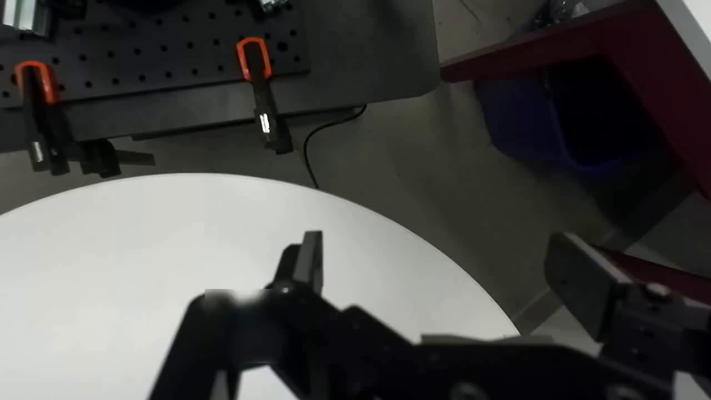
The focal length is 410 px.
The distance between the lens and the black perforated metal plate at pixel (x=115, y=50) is 44.4 cm.
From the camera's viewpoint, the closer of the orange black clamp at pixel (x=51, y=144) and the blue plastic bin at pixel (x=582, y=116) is the orange black clamp.
